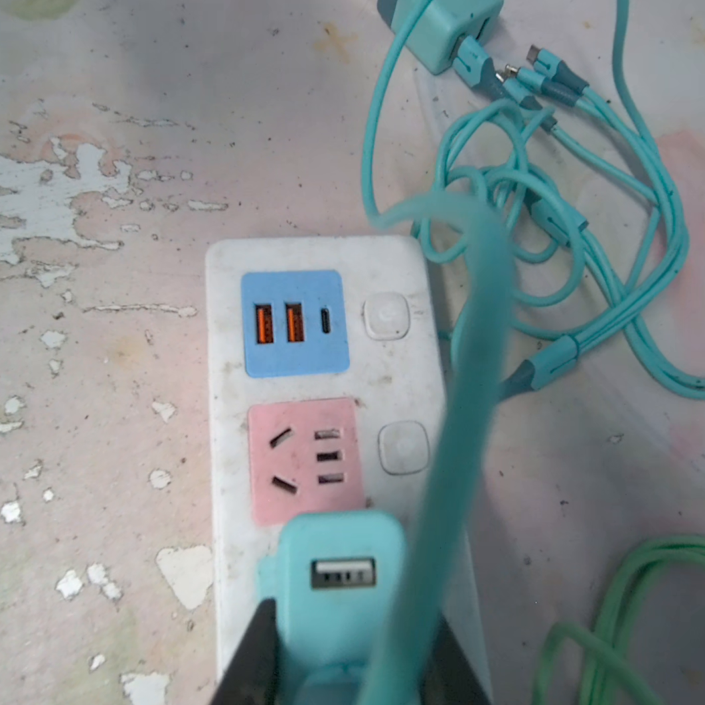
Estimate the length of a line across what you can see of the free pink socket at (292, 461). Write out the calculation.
Actual size ≈ 3.0 cm
Edges: (250, 466), (359, 455)
Apparent size = sqrt((359 - 250)^2 + (466 - 455)^2) = 110 px
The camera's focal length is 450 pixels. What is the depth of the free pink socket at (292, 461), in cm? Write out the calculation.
Distance from the camera = focal length * actual size / apparent size = 450 * 3.0 / 110 = 12.3 cm
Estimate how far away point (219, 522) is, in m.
0.12
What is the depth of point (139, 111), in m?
0.20
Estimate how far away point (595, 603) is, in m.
0.17
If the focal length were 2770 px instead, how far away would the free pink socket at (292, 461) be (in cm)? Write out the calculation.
Distance from the camera = focal length * actual size / apparent size = 2770 * 3.0 / 110 = 75.5 cm
